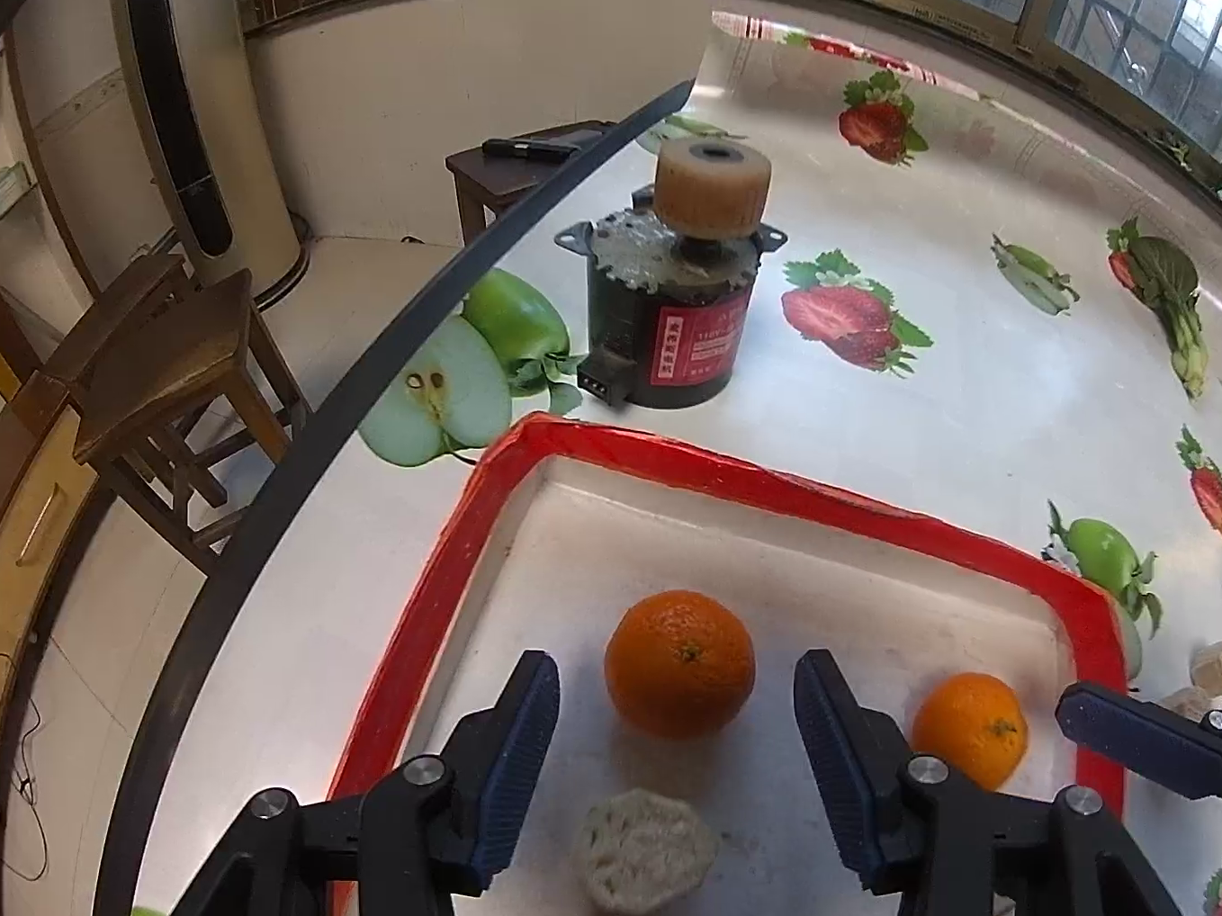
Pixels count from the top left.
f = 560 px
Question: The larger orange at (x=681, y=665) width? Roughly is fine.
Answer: Around 4 centimetres.

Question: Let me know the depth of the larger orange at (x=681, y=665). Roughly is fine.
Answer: Around 12 centimetres.

